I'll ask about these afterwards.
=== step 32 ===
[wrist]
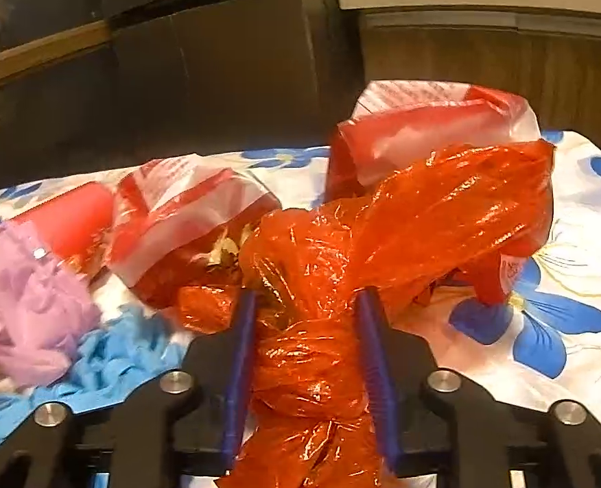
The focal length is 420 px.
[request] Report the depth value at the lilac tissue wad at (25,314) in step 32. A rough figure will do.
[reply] Maybe 16 cm.
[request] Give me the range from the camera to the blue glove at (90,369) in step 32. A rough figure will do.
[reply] The blue glove at (90,369) in step 32 sits about 15 cm away.
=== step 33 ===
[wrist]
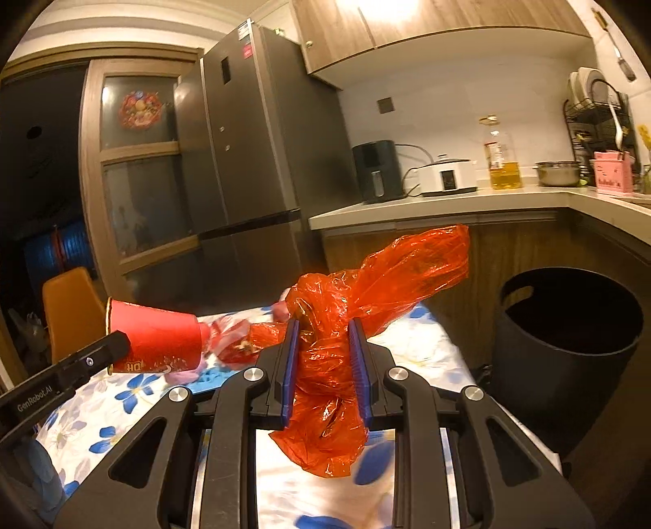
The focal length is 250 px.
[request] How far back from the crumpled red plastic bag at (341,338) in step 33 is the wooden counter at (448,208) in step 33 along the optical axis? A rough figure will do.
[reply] The wooden counter at (448,208) in step 33 is 61 cm farther back.
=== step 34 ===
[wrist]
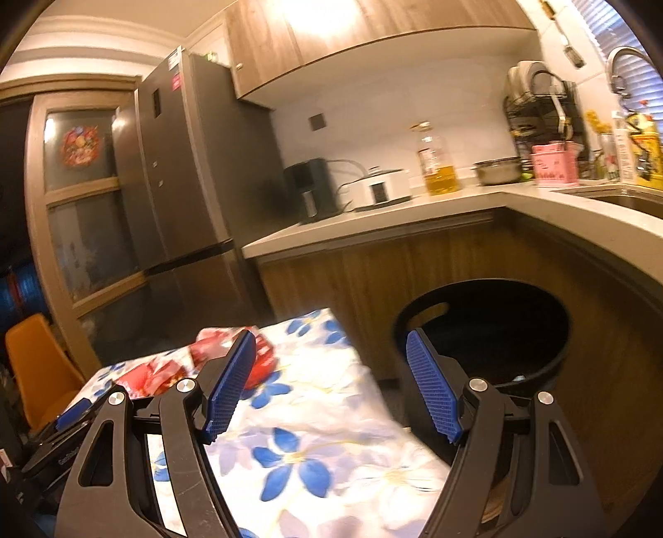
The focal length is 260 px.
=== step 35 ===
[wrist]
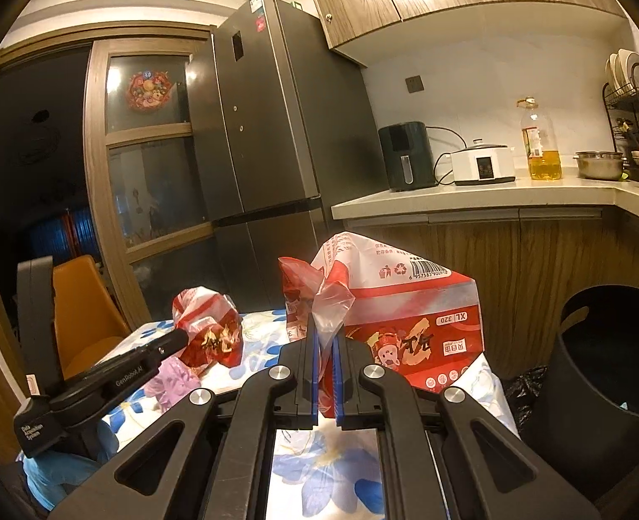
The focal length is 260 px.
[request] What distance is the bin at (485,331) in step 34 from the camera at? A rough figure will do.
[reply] It's about 34 cm away.
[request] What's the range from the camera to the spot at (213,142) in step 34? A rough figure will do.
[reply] Depth: 89 cm.
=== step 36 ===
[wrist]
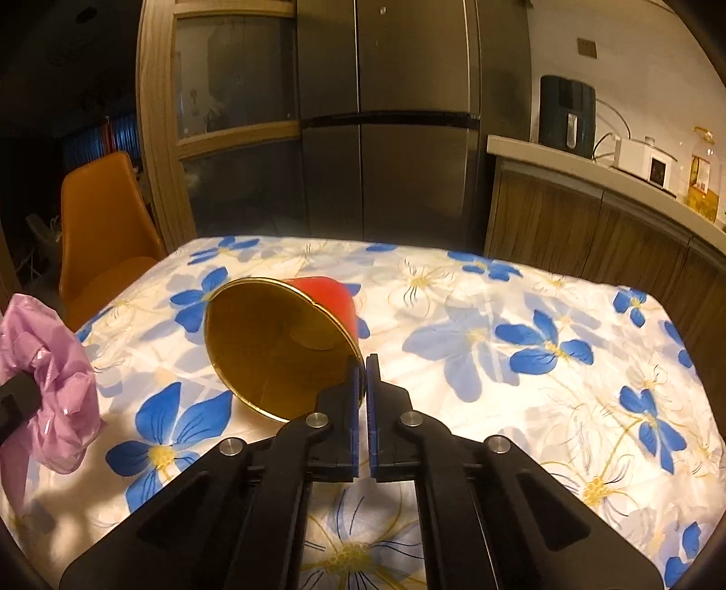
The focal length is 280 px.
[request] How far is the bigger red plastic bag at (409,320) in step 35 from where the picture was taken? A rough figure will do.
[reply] Roughly 14 cm.
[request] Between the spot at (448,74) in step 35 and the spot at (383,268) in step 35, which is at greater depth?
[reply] The spot at (448,74) in step 35 is the more distant one.
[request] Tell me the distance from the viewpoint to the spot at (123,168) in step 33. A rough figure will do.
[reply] Close to 97 cm.
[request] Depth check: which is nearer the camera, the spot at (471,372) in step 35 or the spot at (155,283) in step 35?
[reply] The spot at (471,372) in step 35 is the nearer one.
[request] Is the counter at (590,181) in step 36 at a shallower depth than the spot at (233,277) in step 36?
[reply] no
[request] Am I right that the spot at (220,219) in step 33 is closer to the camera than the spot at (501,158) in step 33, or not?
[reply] no
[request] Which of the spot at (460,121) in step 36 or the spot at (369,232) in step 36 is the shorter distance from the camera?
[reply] Looks like the spot at (460,121) in step 36.
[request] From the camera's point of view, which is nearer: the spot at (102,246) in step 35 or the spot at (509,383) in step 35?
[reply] Going with the spot at (509,383) in step 35.
